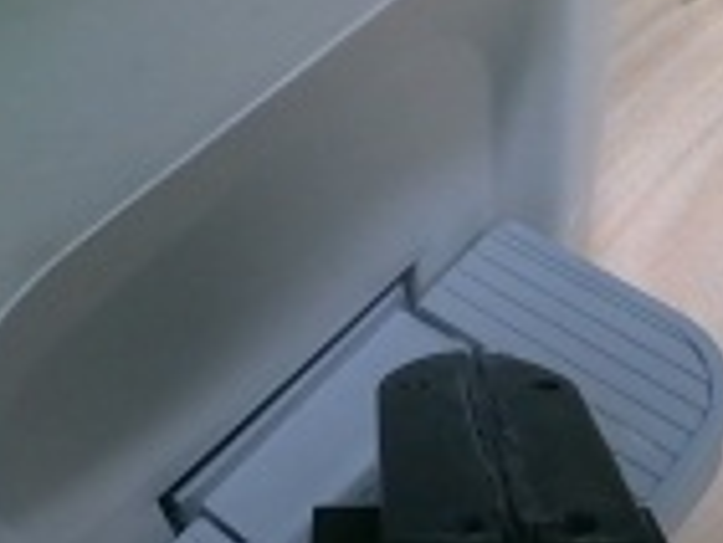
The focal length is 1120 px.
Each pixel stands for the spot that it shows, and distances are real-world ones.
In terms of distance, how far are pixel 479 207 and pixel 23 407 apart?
0.183ft

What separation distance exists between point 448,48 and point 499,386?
34mm

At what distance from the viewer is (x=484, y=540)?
7.6cm

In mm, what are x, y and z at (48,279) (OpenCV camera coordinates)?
(-23, 1, 82)

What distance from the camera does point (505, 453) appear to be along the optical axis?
3.46 inches

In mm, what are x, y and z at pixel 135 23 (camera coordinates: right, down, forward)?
(-15, -16, 75)

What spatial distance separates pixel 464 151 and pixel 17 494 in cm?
6.1

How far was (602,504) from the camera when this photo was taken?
0.080 meters

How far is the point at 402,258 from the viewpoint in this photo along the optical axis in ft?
0.376

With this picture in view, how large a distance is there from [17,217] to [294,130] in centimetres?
2.8

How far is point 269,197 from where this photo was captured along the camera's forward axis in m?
0.101

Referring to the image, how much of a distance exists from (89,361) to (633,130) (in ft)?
0.387

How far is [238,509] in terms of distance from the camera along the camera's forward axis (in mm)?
102

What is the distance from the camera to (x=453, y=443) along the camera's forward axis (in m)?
0.090

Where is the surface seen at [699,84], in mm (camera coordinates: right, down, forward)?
(57, -31, 192)

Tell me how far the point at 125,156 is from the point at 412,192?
4.8 cm

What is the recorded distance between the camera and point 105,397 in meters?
0.100

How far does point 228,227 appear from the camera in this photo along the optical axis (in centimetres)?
9.9
